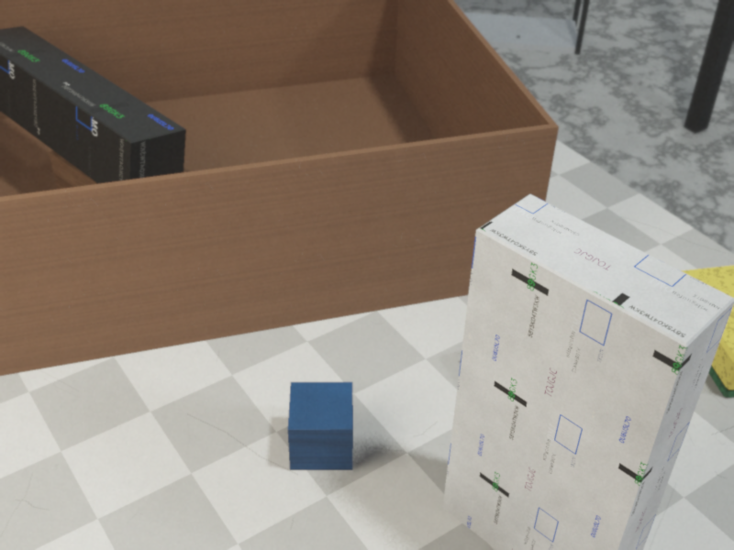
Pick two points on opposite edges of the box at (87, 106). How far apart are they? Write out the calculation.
Actual span ≈ 5.8 cm
Endpoints: (58, 153), (105, 79)
Apparent span = √((105 − 58)² + (153 − 79)²) = 88 px
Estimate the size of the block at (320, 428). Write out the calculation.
Actual span ≈ 4.6 cm
Endpoints: (320, 382), (320, 469)
Apparent span = 469 − 382 = 87 px
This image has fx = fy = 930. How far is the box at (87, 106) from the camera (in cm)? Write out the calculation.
Depth = focal length × actual span / apparent span = 930 × 5.8 / 88 = 61.3 cm
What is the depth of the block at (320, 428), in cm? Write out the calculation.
Depth = focal length × actual span / apparent span = 930 × 4.6 / 87 = 49.2 cm
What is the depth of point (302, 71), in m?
0.80
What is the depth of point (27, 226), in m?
0.48
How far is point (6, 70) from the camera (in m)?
0.63
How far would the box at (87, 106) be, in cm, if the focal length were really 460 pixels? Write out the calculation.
Depth = focal length × actual span / apparent span = 460 × 5.8 / 88 = 30.3 cm
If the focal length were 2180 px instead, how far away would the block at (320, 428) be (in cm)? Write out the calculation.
Depth = focal length × actual span / apparent span = 2180 × 4.6 / 87 = 115.3 cm
